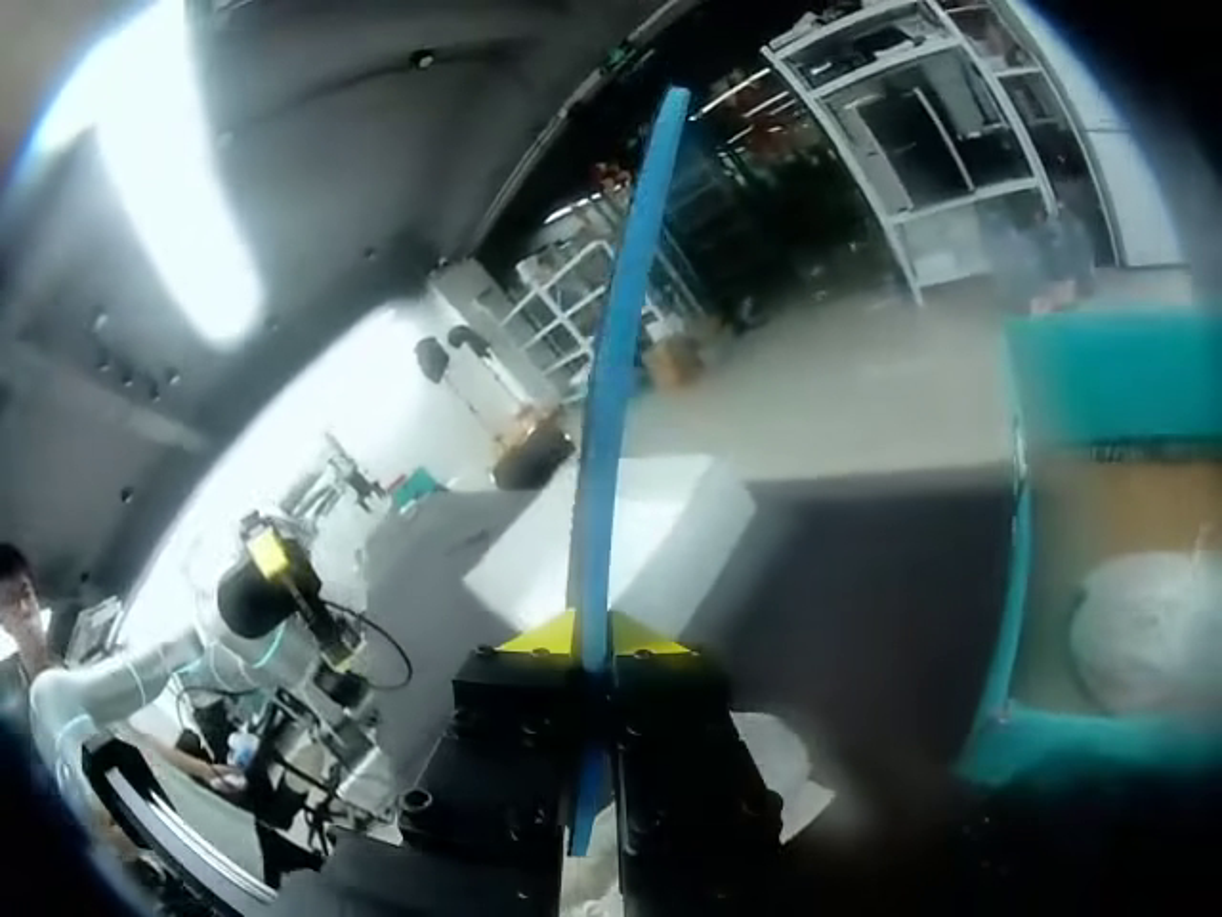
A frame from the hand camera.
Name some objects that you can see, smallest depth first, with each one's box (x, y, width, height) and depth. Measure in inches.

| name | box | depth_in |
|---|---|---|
| white box | [464, 455, 290, 183] | 15.9 |
| cardboard box | [643, 334, 62, 58] | 124.1 |

